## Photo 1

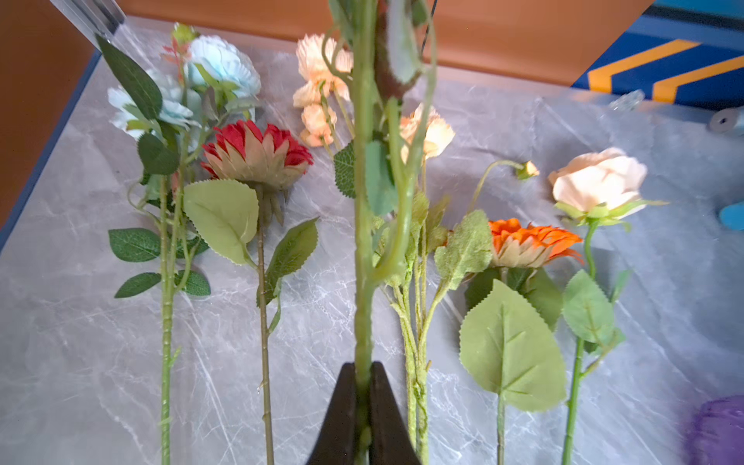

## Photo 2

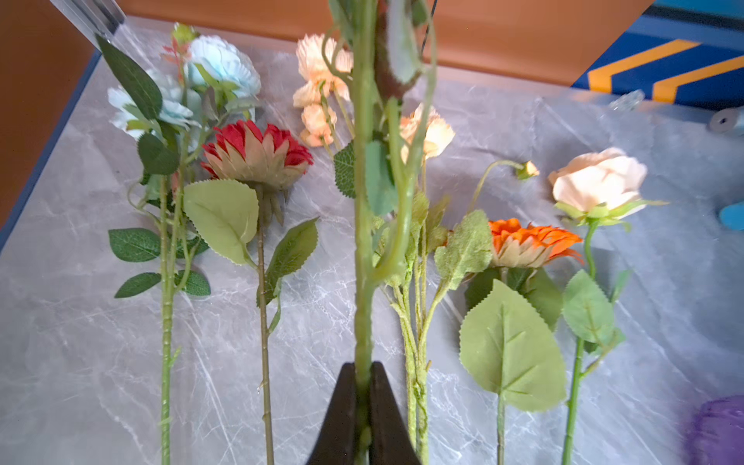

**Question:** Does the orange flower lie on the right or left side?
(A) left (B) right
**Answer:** (B) right

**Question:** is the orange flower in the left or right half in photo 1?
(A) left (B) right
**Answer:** (B) right

